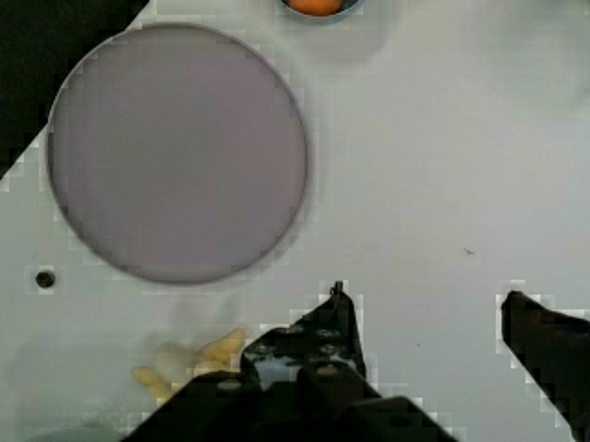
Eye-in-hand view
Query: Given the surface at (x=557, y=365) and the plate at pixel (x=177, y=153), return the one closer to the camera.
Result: surface at (x=557, y=365)
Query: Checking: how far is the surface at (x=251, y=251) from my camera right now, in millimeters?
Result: 474
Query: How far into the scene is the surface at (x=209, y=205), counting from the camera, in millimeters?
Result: 469
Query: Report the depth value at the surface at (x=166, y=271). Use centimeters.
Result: 46.9
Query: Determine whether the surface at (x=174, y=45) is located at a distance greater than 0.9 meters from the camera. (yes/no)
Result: No
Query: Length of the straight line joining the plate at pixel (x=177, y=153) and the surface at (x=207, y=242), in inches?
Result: 3.0
